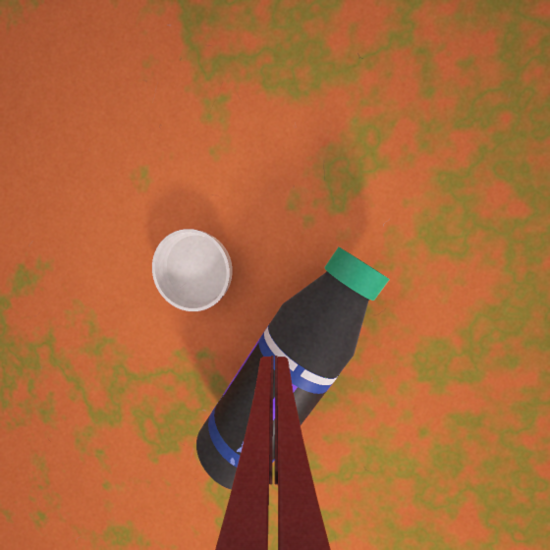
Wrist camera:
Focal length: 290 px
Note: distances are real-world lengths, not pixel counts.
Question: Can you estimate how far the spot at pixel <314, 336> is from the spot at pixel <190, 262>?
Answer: Roughly 96 millimetres.

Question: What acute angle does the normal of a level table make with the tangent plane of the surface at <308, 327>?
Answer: Roughly 64°.

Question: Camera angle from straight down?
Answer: Roughly 13°.

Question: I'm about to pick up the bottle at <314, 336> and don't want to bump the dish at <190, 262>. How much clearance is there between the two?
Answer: Roughly 33 millimetres.

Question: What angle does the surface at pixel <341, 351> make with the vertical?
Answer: Roughly 51°.

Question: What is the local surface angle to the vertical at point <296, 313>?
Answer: Roughly 42°.

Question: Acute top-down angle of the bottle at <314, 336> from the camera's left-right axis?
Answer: Roughly 58°.

